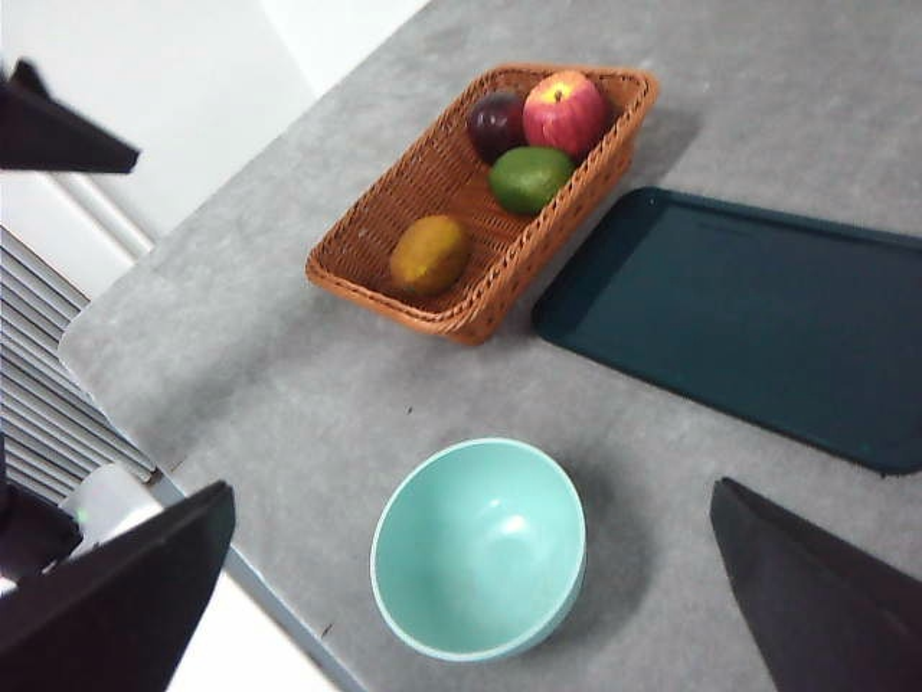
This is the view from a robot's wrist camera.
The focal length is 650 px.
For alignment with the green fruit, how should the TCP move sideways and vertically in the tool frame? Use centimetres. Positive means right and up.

[4.6, 1.1]

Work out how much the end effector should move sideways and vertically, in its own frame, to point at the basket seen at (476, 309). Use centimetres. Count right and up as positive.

[0.2, -6.5]

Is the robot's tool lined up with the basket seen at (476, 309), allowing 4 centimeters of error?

nope

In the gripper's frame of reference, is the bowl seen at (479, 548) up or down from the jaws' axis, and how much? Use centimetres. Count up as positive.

-18.4

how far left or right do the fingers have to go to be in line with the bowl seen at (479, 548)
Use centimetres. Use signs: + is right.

0.3

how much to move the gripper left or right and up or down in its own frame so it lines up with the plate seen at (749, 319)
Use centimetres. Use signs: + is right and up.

[18.0, -6.6]

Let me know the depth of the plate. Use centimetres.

42.4

